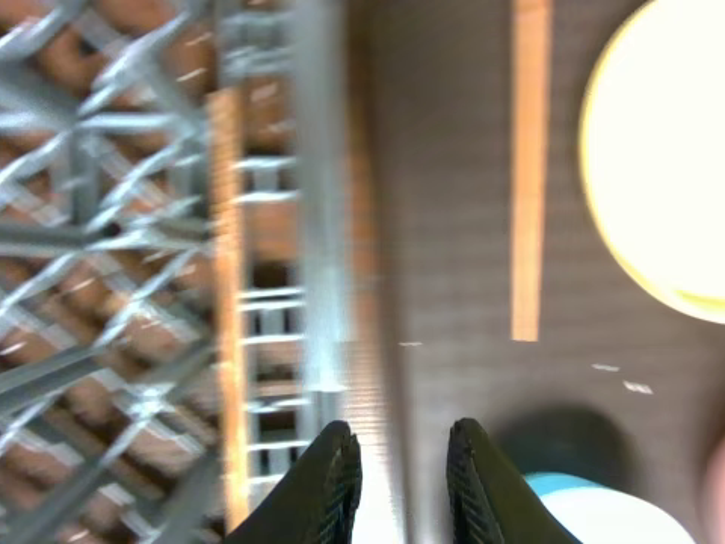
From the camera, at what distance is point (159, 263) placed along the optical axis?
231mm

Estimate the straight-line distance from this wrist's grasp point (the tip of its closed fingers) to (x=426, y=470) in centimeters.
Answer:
17.7

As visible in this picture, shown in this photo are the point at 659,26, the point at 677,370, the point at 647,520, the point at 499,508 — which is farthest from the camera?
the point at 677,370

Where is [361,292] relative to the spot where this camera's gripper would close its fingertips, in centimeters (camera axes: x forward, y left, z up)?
(15.3, 0.6, 2.4)

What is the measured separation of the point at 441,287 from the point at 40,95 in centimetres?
20.2

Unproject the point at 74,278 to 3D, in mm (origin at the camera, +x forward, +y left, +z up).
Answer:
(233, 131, -3)

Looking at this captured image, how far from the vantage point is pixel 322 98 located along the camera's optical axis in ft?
0.760

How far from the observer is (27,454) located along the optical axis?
23.3 centimetres

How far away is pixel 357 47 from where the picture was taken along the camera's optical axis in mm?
242

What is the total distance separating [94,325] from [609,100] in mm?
276

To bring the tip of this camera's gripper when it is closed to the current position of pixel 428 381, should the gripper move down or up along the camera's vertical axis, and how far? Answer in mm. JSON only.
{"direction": "down", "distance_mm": 23}

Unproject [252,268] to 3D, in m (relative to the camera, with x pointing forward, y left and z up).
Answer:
(0.237, 0.051, 0.002)

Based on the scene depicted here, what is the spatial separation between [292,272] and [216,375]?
6.0 centimetres

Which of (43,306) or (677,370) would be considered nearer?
(43,306)

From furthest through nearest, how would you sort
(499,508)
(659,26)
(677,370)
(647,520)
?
(677,370) > (659,26) > (647,520) > (499,508)

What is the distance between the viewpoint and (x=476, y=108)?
0.813ft

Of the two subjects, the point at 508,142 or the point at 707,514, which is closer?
the point at 508,142

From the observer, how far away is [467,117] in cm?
24.8

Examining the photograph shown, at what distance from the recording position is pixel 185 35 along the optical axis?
227 mm

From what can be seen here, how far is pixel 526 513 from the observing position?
5.9cm

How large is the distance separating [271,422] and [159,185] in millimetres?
122

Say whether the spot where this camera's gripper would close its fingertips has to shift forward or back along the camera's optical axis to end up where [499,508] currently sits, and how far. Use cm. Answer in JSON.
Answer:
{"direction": "back", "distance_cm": 3.5}

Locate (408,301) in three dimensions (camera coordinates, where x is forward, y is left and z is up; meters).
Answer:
(0.250, -0.024, -0.015)

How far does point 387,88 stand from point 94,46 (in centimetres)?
13.3

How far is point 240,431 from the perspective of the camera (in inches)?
8.93

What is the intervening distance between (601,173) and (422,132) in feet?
0.316
